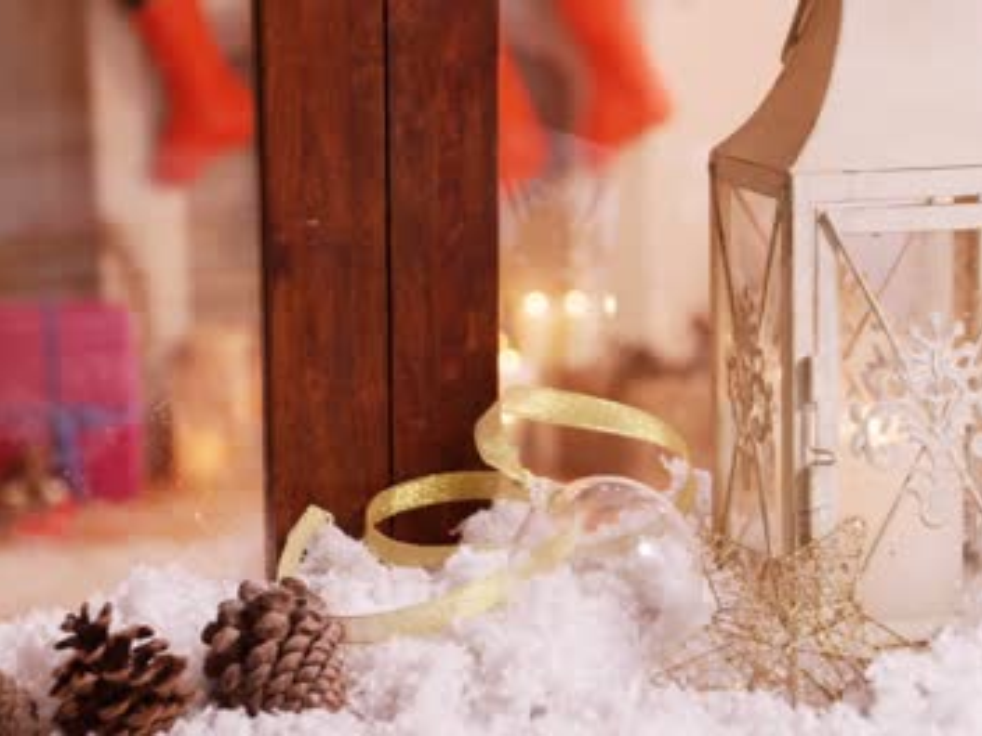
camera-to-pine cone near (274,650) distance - 96.2 cm.
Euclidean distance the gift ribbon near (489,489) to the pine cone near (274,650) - 17.3 cm.
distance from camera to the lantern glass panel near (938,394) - 103.4 cm.
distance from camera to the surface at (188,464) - 110.9 cm.
